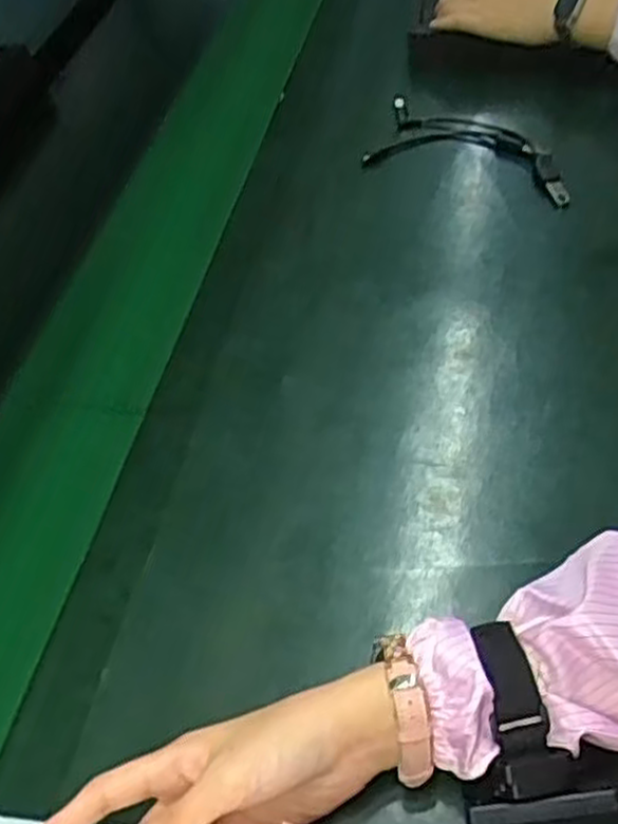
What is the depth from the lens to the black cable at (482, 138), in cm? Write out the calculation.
Opposite edges: (361, 157), (570, 201)
Physical size parallel to the image plane ≈ 19.9 cm
Size in pixels = √((570 − 361)² + (201 − 157)²) = 214 px
Focal length ≈ 820 px
Depth = focal length × physical size / size in pixels = 820 × 19.9 / 214 = 76.3 cm
